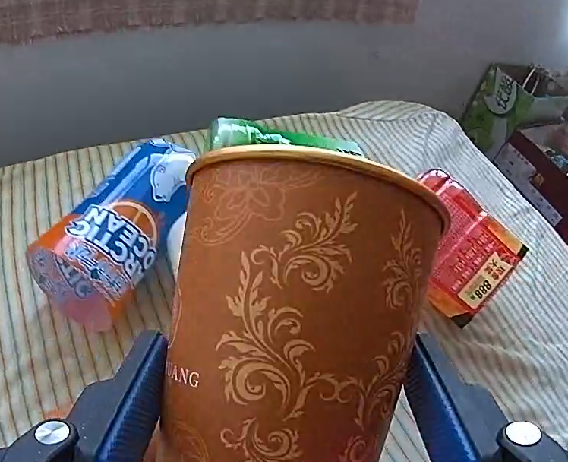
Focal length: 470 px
Of the orange cup at (297, 350) and the point at (143, 37), which lies nearer to the camera? Answer in a sentence.
Answer: Comparing the orange cup at (297, 350) with the point at (143, 37), the nearer to the camera is the orange cup at (297, 350).
How far away does the point at (567, 354) sit from the point where this was shot, in meters? Answer in a sentence.
Answer: Measured from the camera, the point at (567, 354) is 0.336 meters away.
What's the camera depth reading for the point at (39, 394), in meters? Answer in a sentence.
Answer: In this image, the depth of the point at (39, 394) is roughly 0.226 meters.
